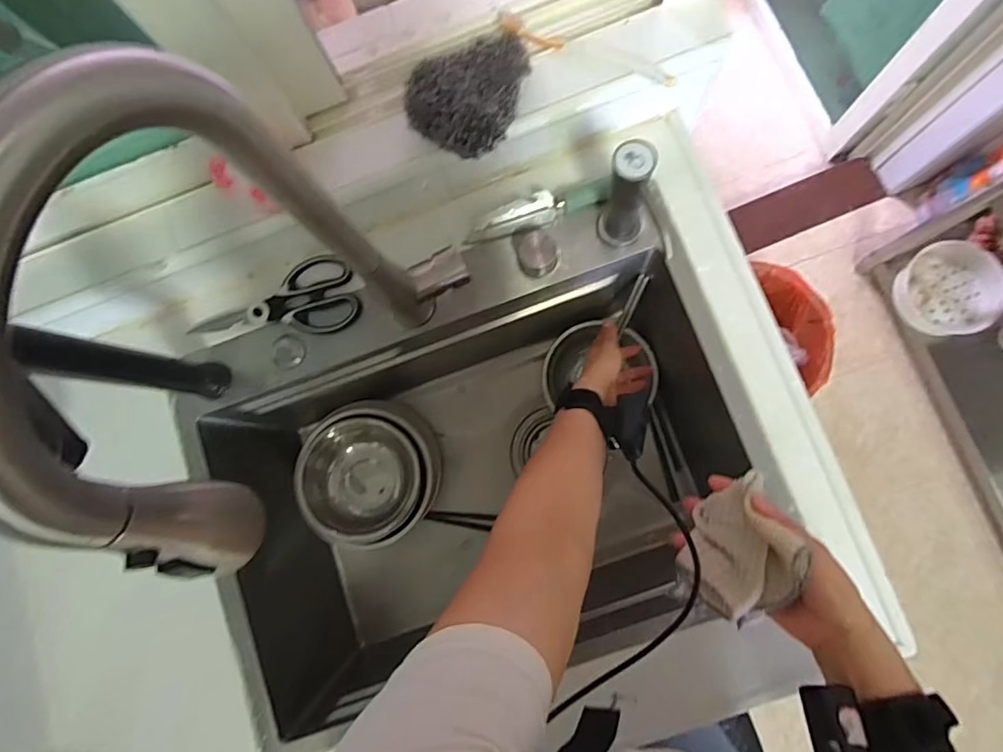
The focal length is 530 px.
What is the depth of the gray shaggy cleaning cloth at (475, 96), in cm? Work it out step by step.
Edges: (404, 93), (520, 93)
True size across the line of sight ≈ 11.1 cm
Size in the image = 520 − 404 = 116 px
Depth = focal length × true size / size in the image = 530 × 11.1 / 116 = 50.7 cm
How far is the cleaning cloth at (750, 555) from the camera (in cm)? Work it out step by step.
Edges: (699, 501), (775, 611)
True size across the line of sight ≈ 11.0 cm
Size in the image = √((775 − 699)² + (611 − 501)²) = 134 px
Depth = focal length × true size / size in the image = 530 × 11.0 / 134 = 43.5 cm
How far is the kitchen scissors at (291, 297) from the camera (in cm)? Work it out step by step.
Edges: (196, 333), (328, 254)
True size across the line of sight ≈ 17.2 cm
Size in the image = √((328 − 196)² + (333 − 254)²) = 154 px
Depth = focal length × true size / size in the image = 530 × 17.2 / 154 = 59.2 cm
